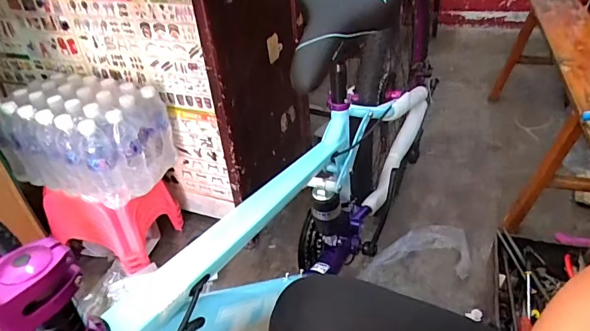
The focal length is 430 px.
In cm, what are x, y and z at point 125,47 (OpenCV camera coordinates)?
(-40.1, -27.9, 101.0)

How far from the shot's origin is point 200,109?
3.395ft

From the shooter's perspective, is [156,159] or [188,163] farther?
[188,163]

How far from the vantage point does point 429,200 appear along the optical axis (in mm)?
1315

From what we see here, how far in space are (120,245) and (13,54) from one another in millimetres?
626

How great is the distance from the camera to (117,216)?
3.357ft

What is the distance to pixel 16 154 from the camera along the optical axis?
101.4 centimetres

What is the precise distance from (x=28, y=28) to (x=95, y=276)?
67.4 cm

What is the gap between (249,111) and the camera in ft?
3.616

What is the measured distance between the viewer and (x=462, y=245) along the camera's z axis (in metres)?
1.099

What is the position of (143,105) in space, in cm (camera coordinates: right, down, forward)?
(-35.0, -14.0, 98.8)

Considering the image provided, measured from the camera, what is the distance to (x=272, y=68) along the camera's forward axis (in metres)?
1.080

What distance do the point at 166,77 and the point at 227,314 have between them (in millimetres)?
698

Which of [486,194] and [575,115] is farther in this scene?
[486,194]

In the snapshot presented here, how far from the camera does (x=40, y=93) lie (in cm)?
99.9

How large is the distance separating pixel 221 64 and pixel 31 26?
54.3 cm

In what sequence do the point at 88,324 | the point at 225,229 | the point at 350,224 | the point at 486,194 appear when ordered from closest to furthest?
the point at 88,324, the point at 225,229, the point at 350,224, the point at 486,194

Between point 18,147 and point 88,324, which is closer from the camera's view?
point 88,324

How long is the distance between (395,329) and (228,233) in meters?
0.212

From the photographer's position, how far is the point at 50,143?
930mm

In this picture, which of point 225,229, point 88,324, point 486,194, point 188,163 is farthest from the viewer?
point 486,194

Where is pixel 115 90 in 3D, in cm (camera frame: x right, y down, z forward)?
(-42.7, -17.9, 101.9)

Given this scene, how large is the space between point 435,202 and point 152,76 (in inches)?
35.07
